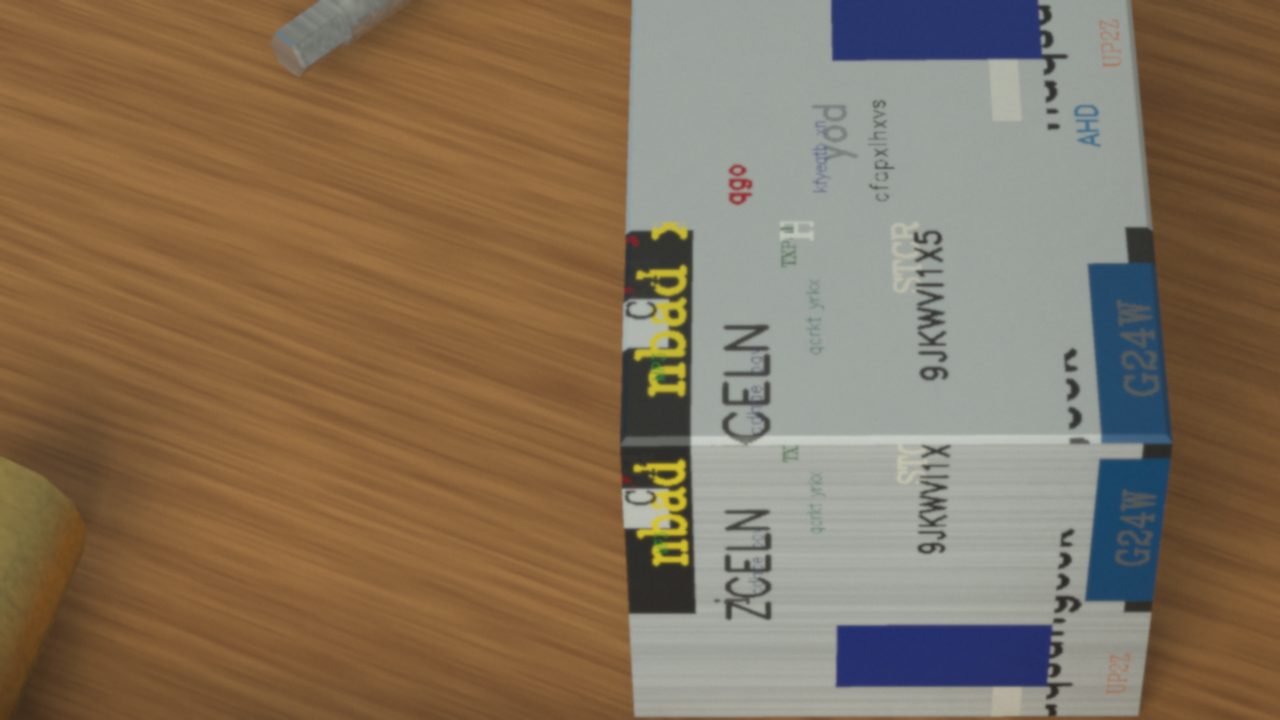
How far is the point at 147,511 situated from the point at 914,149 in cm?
12.6

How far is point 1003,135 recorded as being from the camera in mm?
495

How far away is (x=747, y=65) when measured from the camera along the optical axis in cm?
50.5

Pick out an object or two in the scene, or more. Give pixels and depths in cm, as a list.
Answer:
- box (889, 360): 47.1 cm

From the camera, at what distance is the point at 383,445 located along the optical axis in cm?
54.3

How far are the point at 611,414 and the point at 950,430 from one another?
93mm

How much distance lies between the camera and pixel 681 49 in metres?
0.507

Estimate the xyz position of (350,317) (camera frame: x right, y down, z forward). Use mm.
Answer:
(-43, -6, 559)

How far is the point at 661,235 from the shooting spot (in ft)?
1.593

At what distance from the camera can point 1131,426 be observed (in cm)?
46.3

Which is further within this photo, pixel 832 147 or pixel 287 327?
pixel 287 327

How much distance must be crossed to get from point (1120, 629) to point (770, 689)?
0.158ft

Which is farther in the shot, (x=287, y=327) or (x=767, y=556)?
(x=287, y=327)

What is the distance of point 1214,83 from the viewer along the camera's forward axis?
58.5 cm

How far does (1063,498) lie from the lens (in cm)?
47.1

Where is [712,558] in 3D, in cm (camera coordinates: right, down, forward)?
(0.9, 2.6, 48.2)

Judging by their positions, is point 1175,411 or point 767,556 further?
point 1175,411

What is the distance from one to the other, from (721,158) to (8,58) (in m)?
0.153
